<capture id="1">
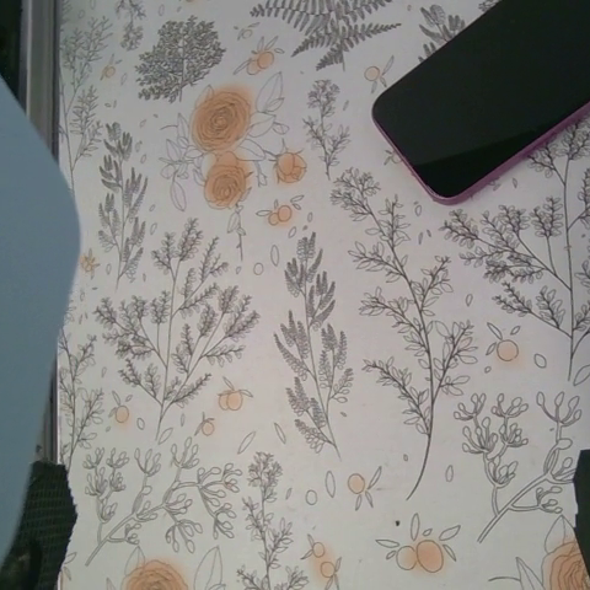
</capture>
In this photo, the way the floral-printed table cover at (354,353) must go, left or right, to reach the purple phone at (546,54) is right.
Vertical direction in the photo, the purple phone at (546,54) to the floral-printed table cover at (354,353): down.
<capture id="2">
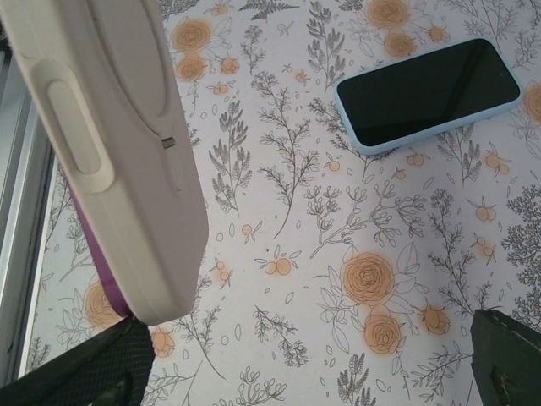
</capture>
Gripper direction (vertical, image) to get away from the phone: down.
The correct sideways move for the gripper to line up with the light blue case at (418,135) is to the right.
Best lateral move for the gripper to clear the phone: left.
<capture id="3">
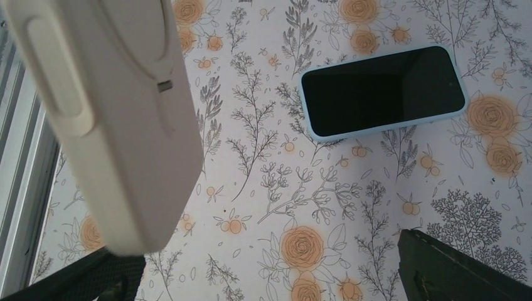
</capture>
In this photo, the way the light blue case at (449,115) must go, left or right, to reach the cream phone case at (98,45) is left.
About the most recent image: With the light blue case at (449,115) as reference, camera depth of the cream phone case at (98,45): closer.
